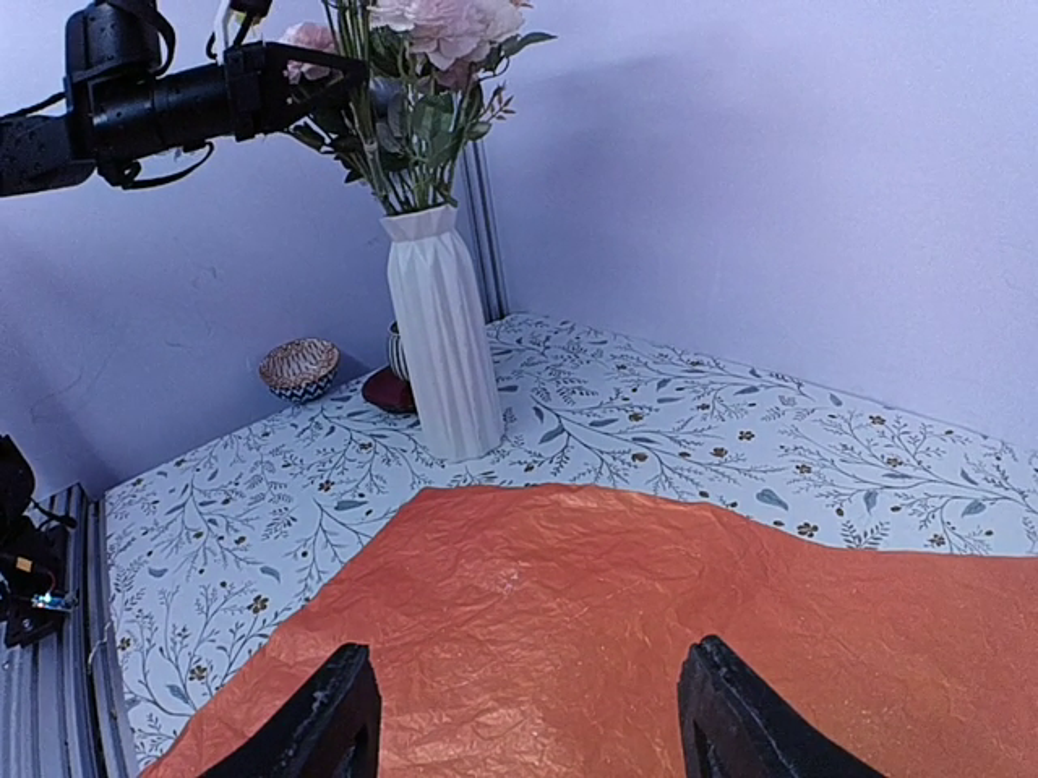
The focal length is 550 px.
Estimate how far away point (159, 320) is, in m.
0.624
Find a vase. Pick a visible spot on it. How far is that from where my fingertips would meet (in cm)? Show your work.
Where the fingertips would meet: pixel (529, 669), depth ≈ 9.3 cm
Vase: pixel (438, 307), depth ≈ 46.9 cm
Forward = object depth − fingertip depth = 46.9 − 9.3 = 37.6 cm
Right of the fingertips ≈ -7.3 cm
Down from the fingertips ≈ -12.0 cm
Total distance = √(forward² + right² + down²) = √(37.6² + (-7.3)² + (-12.0)²) = 40.1 cm
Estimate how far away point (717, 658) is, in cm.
8.1
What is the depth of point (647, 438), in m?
0.523
